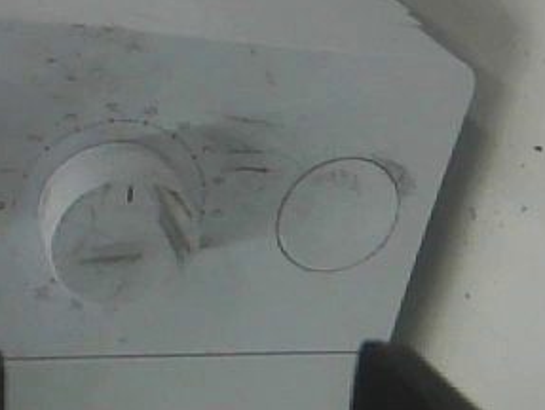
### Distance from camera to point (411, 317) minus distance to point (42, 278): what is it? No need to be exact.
70 millimeters

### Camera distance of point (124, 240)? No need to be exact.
219 millimeters

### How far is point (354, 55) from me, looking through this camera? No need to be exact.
237 millimeters

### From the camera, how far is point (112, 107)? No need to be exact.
219 millimeters

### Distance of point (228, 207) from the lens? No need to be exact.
244 millimeters

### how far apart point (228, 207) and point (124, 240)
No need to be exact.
35 millimeters

